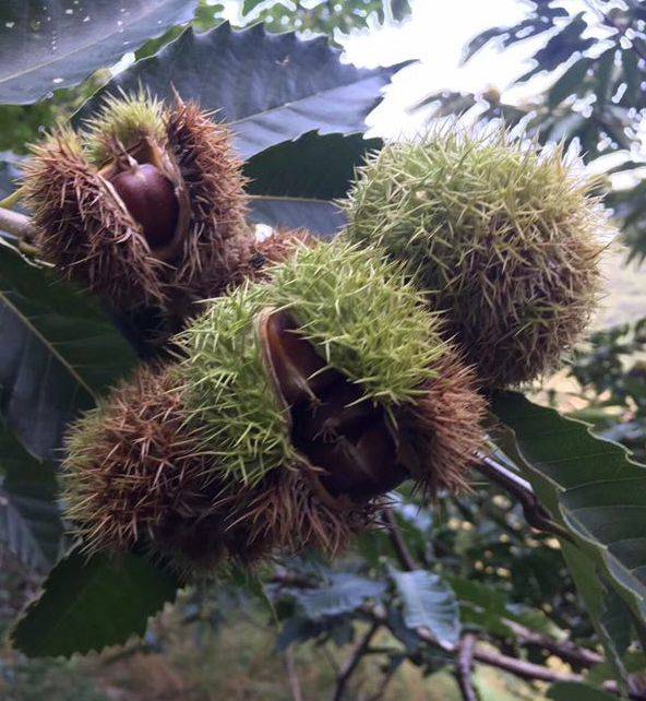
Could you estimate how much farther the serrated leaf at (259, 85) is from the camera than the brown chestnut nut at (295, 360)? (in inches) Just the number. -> 4.4
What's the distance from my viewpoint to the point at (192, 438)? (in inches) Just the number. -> 9.1
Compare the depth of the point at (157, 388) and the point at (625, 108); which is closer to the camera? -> point at (157, 388)
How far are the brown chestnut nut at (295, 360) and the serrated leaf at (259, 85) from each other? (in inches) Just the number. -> 5.6
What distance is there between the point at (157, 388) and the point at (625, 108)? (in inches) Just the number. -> 10.0
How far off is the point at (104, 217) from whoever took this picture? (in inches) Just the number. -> 10.2
